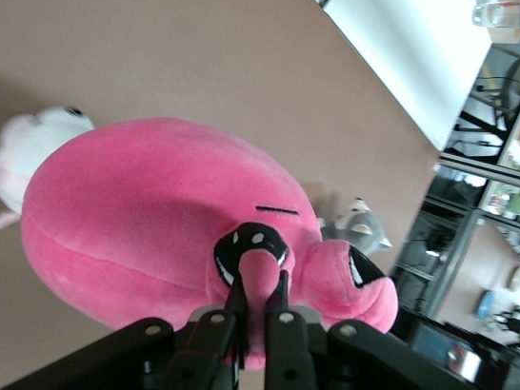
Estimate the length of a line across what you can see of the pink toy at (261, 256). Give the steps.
True size ~ 19.2 cm
Opposite edges: (29, 188), (396, 296)
Size in pixels = sqrt((396 - 29)**2 + (296 - 188)**2) = 383 px
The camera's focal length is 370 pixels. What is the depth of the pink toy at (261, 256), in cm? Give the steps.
Depth = focal length * true size / size in pixels = 370 * 19.2 / 383 = 18.5 cm
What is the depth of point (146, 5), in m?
0.523
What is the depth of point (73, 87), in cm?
49.1
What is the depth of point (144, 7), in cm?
52.2
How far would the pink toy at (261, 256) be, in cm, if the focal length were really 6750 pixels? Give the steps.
Depth = focal length * true size / size in pixels = 6750 * 19.2 / 383 = 338.4 cm
